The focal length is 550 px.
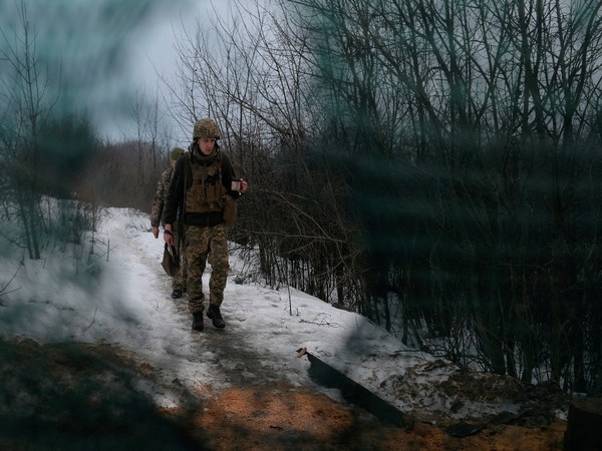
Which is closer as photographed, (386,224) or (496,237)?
(496,237)

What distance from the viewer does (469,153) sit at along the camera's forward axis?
3.50 m

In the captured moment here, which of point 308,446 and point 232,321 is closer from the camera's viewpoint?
point 308,446

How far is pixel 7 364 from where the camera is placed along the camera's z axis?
105 cm

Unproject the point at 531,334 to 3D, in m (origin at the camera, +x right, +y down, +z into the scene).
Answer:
(1.65, 0.78, 3.93)

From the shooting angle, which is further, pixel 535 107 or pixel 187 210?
pixel 187 210

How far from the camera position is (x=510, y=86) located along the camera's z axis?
3.23 metres

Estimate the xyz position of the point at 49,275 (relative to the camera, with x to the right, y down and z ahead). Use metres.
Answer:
(-0.40, 0.08, 0.87)

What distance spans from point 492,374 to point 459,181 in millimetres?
1221

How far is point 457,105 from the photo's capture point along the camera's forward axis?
3383 mm

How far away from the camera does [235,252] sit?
26.9 ft

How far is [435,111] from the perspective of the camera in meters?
3.55

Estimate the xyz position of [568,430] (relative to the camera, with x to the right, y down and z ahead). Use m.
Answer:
(1.09, 0.84, 2.24)

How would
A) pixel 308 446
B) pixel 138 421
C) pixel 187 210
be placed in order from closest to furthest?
pixel 138 421, pixel 308 446, pixel 187 210

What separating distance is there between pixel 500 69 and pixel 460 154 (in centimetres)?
58

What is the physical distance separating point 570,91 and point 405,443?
87.5 inches

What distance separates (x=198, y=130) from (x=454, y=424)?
237 centimetres

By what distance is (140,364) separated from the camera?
4.43 ft

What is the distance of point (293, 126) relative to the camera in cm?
627

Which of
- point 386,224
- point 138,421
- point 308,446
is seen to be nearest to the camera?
point 138,421

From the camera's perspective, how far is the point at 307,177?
6.14 m

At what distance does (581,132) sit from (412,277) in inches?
68.4

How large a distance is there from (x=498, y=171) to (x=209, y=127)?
188 centimetres
